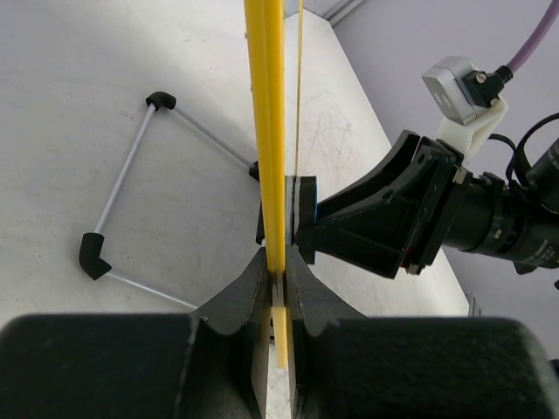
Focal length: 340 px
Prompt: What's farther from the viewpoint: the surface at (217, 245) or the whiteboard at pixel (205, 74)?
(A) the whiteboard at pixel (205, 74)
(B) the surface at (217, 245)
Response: A

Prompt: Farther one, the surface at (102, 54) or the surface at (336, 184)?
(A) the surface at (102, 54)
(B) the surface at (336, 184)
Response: B

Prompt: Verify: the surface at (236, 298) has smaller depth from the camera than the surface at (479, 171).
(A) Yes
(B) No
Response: A

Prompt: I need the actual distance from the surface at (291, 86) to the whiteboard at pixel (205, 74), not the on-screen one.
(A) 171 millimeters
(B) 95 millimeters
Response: A

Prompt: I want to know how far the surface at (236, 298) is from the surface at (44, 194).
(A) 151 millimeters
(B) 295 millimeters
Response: A

